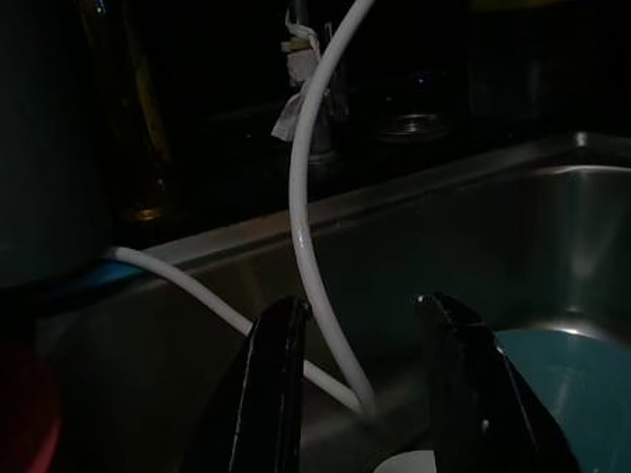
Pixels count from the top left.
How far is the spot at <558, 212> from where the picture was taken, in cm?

approximately 53.9 centimeters

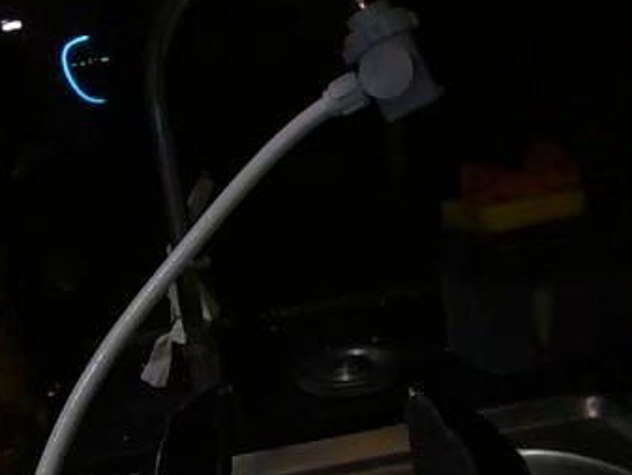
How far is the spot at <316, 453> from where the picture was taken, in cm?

approximately 49.4 centimeters

